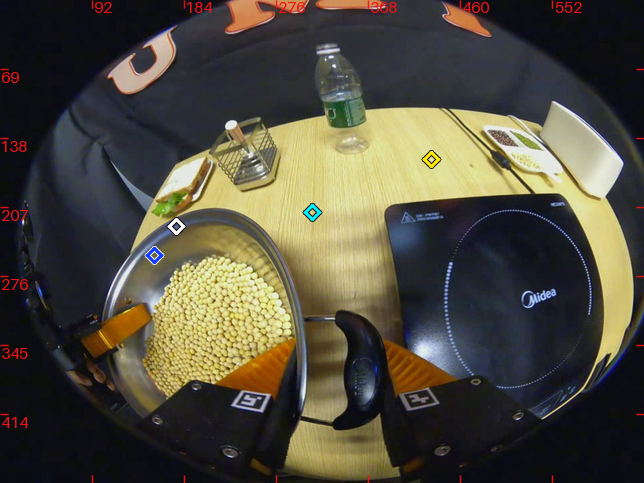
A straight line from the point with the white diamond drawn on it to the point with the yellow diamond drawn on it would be 32 centimeters long.
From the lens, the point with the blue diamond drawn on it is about 18 centimeters away.
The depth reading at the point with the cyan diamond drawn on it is 24 centimeters.
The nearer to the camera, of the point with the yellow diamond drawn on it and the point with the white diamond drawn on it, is the point with the white diamond drawn on it.
